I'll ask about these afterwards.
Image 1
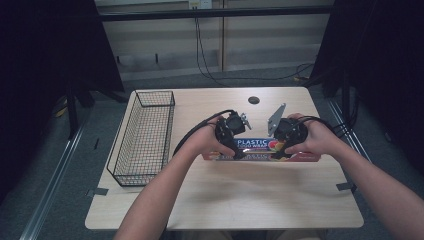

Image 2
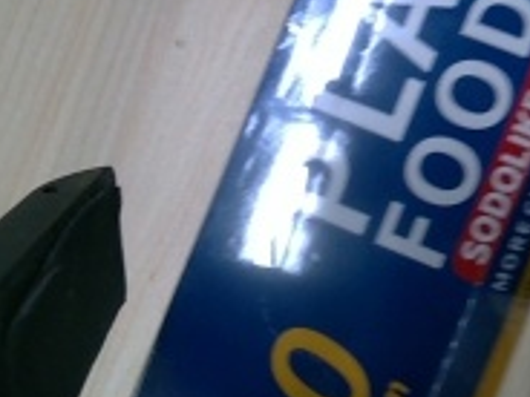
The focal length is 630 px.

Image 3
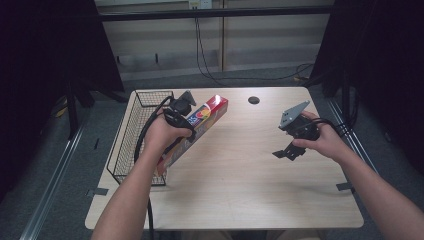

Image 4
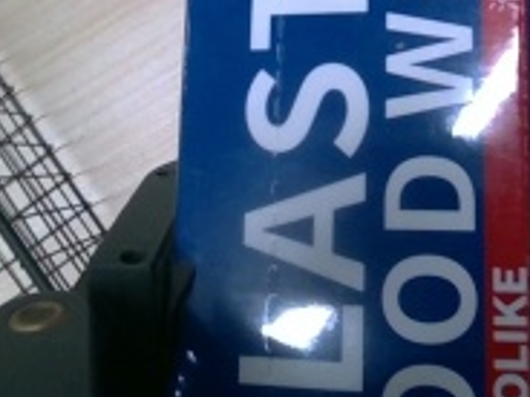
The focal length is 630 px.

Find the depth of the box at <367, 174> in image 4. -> That's 3.0 inches.
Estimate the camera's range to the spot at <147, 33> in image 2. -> The spot at <147, 33> in image 2 sits about 8.6 inches away.
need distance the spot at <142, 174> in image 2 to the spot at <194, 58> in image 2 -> Around 1.7 inches.
